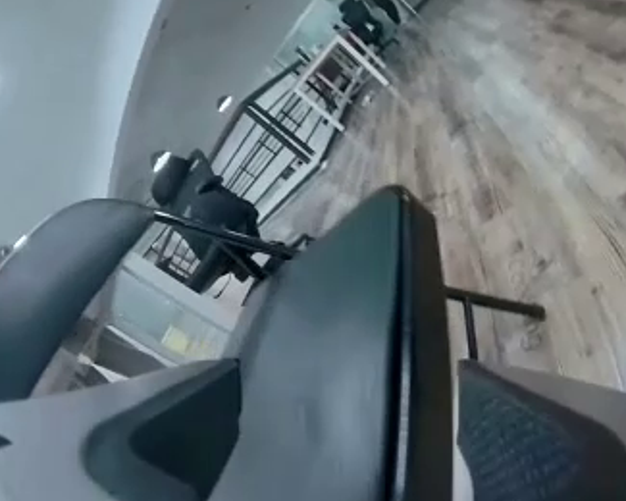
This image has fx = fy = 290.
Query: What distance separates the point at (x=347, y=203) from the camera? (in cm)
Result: roughly 165 cm
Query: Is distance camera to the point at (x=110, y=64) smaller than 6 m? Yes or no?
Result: yes
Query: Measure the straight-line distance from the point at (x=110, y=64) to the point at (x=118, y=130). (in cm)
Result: roughly 92 cm
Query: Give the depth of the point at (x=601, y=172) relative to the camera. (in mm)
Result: roughly 439 mm
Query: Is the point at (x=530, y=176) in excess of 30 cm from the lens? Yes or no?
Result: yes
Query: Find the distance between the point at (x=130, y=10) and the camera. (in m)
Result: roughly 2.11 m
